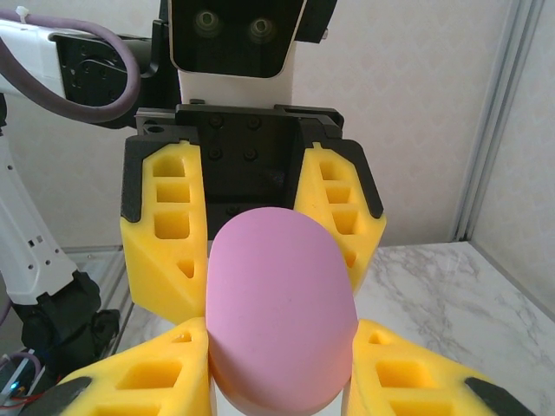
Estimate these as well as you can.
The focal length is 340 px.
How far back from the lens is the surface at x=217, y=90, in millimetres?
159 millimetres
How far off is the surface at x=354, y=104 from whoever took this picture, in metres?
0.665 metres
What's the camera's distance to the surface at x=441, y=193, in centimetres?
78.5 centimetres
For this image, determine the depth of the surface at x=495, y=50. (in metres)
0.644 metres
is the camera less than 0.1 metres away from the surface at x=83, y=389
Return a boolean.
true
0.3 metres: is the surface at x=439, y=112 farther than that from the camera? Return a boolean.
true
